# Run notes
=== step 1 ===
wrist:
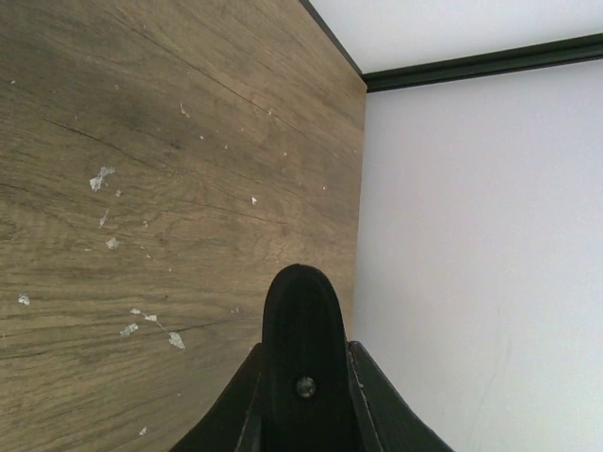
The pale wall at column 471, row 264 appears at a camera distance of 63.9 cm.
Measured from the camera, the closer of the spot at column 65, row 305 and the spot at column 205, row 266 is the spot at column 65, row 305.
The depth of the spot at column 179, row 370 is 32.0 cm.
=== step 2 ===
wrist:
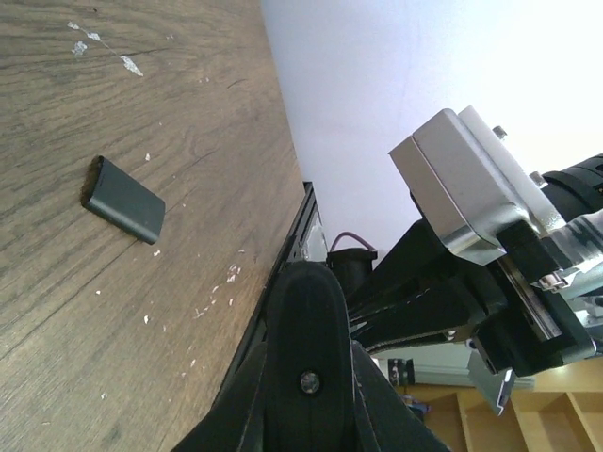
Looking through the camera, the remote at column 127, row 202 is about 25.7 cm away.
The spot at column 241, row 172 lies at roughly 47.1 cm from the camera.
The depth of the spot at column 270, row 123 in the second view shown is 59.6 cm.
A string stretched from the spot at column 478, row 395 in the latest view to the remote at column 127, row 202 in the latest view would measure 404.0 cm.
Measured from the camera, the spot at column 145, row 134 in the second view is 29.7 cm away.
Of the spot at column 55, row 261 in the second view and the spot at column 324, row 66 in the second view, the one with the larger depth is the spot at column 324, row 66 in the second view.
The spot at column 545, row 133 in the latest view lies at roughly 69.1 cm from the camera.
